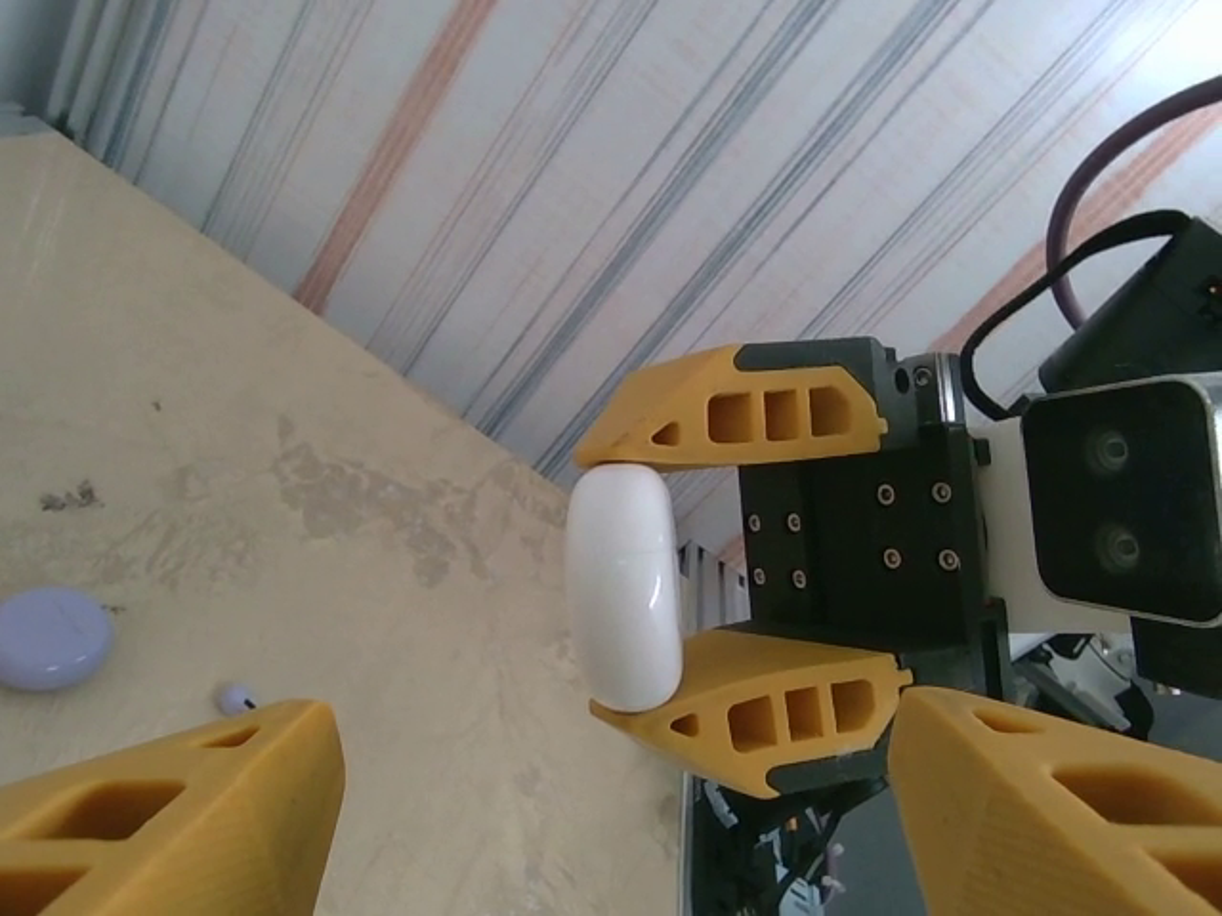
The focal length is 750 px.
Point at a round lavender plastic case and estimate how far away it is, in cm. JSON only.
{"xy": [58, 634], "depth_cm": 33.7}
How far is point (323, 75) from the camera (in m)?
0.662
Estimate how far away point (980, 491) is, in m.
0.177
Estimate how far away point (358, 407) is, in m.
0.635
